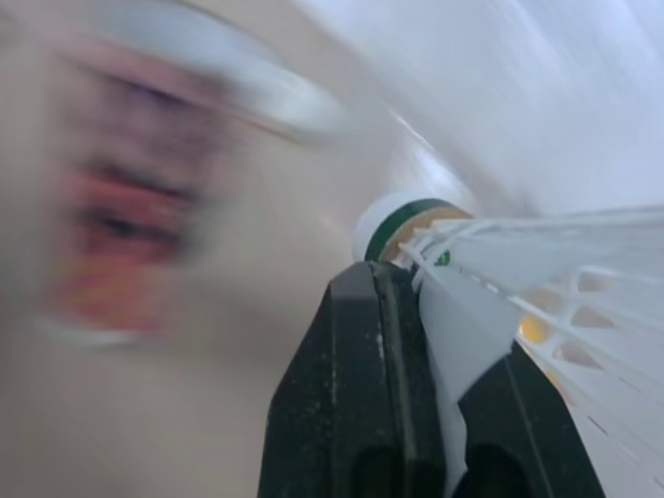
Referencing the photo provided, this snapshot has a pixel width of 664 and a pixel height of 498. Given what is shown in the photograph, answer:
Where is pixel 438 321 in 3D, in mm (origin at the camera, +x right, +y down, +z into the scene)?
(15, 10, 75)

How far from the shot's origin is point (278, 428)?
63mm

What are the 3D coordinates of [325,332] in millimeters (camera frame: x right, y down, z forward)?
(-1, 11, 72)

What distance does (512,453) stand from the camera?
60 millimetres

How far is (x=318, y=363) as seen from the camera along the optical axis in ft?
0.219

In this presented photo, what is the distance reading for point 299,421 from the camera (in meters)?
0.061

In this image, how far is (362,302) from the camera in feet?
0.246

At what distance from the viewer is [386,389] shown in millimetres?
62

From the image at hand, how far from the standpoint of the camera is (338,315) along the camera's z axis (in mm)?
73

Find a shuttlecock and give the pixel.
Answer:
(597, 297)

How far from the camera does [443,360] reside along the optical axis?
0.227 ft
